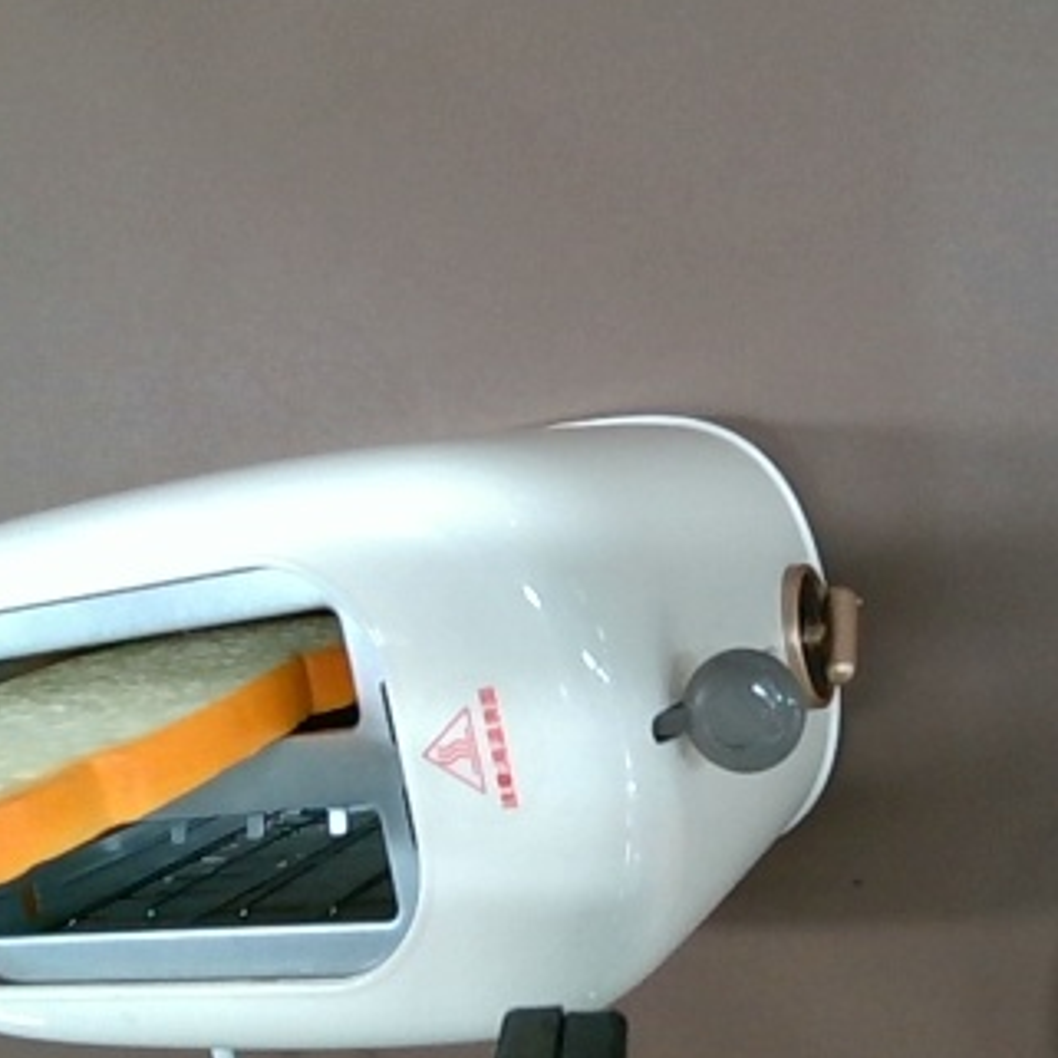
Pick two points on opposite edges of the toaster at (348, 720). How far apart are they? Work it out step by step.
True size: about 12.4 cm
Edge pixels: (314, 460), (390, 1042)
Apparent size = sqrt((390 - 314)^2 + (1042 - 460)^2) = 587 px
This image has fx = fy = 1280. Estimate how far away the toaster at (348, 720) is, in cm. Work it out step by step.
Depth = focal length * true size / apparent size = 1280 * 12.4 / 587 = 27.0 cm
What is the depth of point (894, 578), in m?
0.374
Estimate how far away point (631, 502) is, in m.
0.276
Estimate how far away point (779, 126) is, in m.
0.367
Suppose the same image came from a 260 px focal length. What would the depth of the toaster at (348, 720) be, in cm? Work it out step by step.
Depth = focal length * true size / apparent size = 260 * 12.4 / 587 = 5.5 cm
